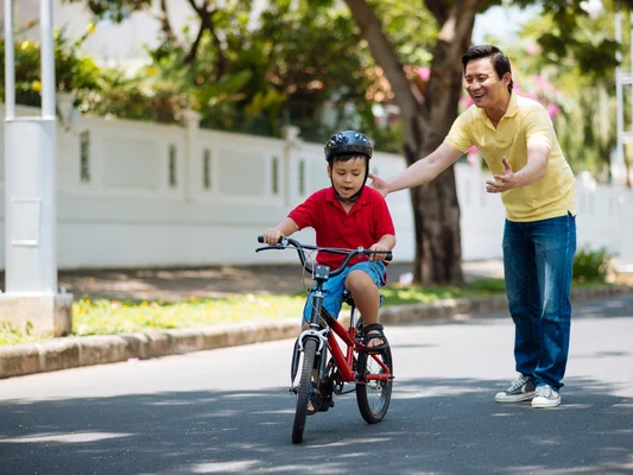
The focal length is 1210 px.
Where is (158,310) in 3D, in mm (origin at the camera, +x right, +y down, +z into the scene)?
(-1675, 775, 12818)

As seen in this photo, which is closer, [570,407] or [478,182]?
[570,407]

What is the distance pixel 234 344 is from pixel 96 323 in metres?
1.48

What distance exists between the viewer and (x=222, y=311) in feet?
43.2

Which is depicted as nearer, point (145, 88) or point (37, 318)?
point (37, 318)

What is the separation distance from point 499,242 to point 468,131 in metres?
25.7

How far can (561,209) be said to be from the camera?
7046 millimetres

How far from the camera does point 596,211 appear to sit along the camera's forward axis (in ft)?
139

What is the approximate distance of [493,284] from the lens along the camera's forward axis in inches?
754

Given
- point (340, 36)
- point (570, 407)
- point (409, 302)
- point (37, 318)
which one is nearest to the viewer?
point (570, 407)

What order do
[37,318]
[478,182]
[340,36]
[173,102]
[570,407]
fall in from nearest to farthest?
1. [570,407]
2. [37,318]
3. [173,102]
4. [340,36]
5. [478,182]

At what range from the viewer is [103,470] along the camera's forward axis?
211 inches

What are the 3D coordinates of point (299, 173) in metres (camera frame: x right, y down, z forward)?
(-0.33, -1.25, 23.85)

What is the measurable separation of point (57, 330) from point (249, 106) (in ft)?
45.8

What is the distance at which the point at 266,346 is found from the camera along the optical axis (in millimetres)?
11931

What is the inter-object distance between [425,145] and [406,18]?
42.4 ft

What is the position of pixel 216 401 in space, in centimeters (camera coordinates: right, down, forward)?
(-64, 105, 769)

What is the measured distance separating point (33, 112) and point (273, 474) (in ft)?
41.7

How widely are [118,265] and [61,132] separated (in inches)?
88.1

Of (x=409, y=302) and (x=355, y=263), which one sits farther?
(x=409, y=302)

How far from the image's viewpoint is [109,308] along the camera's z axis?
496 inches

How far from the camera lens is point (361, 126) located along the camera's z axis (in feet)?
89.6

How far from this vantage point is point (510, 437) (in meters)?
6.02
